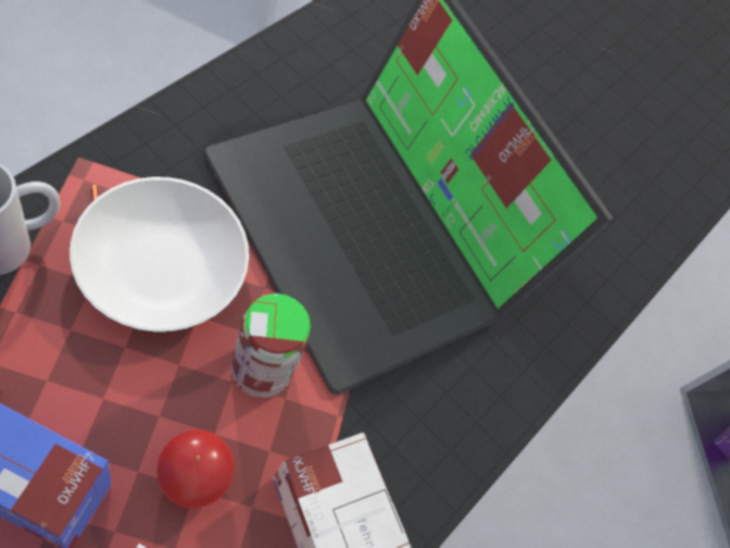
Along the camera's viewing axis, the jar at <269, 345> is 705 millimetres out.
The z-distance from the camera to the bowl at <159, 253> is 848 millimetres.
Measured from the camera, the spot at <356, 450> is 737 millimetres away.
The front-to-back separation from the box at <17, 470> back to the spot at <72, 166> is 237 millimetres.
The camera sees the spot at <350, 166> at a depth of 950 millimetres.
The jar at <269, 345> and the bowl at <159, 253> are 215 millimetres apart.
